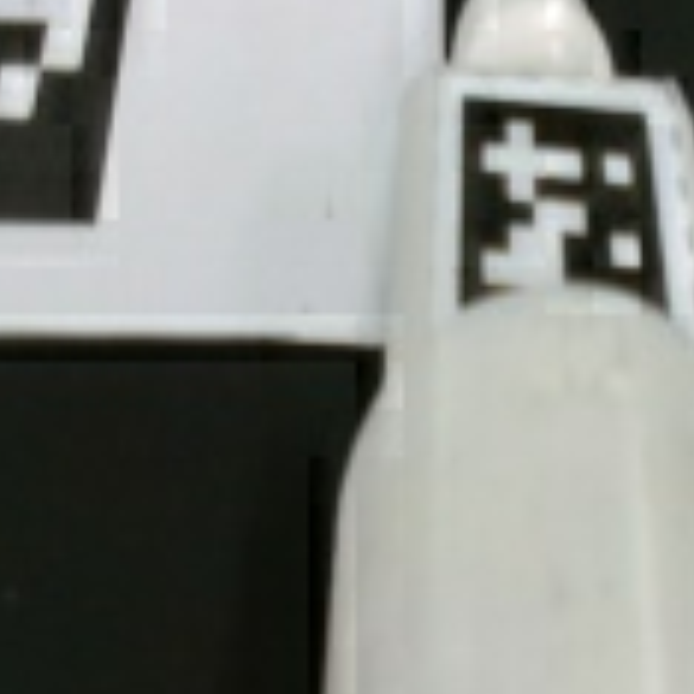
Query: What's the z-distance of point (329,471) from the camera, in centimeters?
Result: about 12.1 cm
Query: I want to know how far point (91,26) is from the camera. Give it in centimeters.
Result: about 15.3 cm
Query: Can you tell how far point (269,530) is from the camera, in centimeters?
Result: about 11.8 cm
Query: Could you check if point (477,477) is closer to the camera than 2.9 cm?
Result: no
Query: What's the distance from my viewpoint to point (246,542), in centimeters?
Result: about 11.8 cm
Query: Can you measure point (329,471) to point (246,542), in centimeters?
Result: about 1.2 cm
